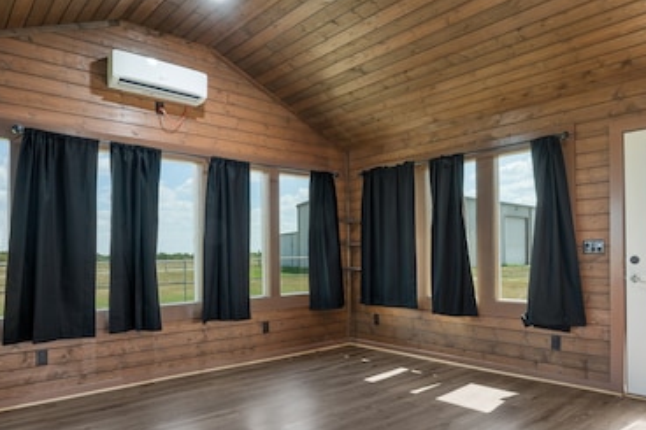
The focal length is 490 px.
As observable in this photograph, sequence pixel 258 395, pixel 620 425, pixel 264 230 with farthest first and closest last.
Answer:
pixel 264 230 > pixel 258 395 > pixel 620 425

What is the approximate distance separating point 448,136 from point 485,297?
1.72 m

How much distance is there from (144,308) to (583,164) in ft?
13.2

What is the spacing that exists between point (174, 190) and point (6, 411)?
2.39 m

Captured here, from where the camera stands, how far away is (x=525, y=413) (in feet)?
11.0

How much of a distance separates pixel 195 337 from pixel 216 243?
97 cm

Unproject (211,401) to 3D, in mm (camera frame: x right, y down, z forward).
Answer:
(-894, 1502, 3808)

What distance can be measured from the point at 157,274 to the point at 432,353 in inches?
117

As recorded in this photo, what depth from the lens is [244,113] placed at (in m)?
5.45

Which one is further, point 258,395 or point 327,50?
point 327,50

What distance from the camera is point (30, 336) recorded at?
12.6ft

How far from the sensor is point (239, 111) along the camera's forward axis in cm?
540

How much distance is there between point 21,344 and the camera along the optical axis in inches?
152

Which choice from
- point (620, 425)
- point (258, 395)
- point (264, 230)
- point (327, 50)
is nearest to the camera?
point (620, 425)

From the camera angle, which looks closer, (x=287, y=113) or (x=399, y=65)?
(x=399, y=65)

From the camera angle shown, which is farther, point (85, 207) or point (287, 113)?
point (287, 113)

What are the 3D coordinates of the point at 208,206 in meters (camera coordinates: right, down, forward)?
(-1.14, -0.06, 5.00)

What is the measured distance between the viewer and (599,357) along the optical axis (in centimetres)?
391

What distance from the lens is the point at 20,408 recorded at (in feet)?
12.2

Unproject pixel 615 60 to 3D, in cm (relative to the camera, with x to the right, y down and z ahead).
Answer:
(221, -115, 382)

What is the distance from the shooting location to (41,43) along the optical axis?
4.24 meters

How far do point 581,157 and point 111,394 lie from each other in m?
4.46

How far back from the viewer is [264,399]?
12.6 ft
